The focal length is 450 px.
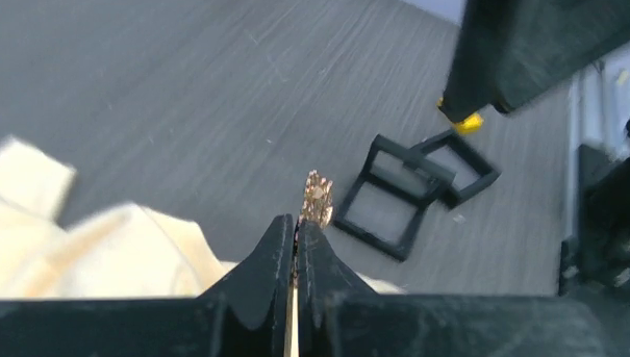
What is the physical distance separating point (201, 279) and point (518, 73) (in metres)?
0.189

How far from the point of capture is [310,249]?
0.366 ft

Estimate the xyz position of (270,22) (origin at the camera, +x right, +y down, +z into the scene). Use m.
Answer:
(-0.056, -0.196, 0.559)

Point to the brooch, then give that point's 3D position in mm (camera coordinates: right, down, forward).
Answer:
(317,198), at (1, 7, 152)

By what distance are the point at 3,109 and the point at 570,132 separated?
2.008ft

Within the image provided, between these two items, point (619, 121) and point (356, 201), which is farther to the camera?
point (619, 121)

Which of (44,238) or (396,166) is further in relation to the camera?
(396,166)

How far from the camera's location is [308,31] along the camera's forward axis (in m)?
0.565

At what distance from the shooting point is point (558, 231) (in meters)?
0.445

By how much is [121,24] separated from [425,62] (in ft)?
1.215

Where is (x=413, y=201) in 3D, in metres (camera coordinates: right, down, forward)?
(0.091, 0.021, 0.419)

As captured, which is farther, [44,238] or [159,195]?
[159,195]

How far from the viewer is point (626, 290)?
1.338ft

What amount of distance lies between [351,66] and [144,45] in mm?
237

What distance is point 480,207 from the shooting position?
0.442 meters

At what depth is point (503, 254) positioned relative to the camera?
41.2 cm

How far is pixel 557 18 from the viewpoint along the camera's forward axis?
0.145m

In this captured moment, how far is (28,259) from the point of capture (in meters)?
0.242
